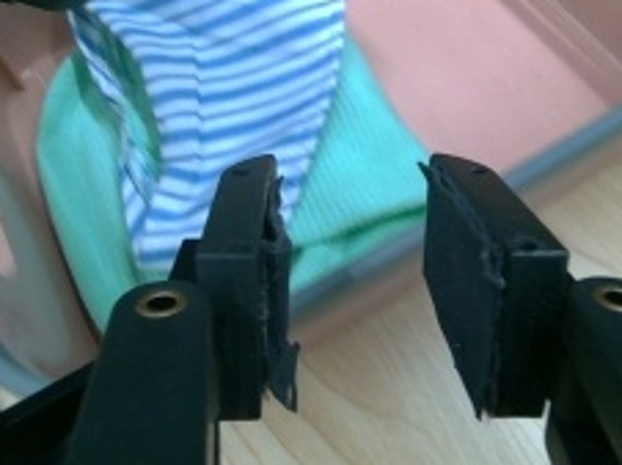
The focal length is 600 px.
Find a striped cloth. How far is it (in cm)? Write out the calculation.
Position in the image: (210, 45)
Endpoints: (123, 130), (336, 73)
Apparent size = √((336 - 123)² + (130 - 73)²) = 220 px
True size ≈ 8.4 cm
Depth = focal length × true size / apparent size = 600 × 8.4 / 220 = 22.9 cm
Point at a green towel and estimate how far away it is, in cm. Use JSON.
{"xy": [361, 202], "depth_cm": 21.1}
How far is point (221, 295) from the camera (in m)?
0.074
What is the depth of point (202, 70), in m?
0.236
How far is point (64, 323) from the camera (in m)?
0.203
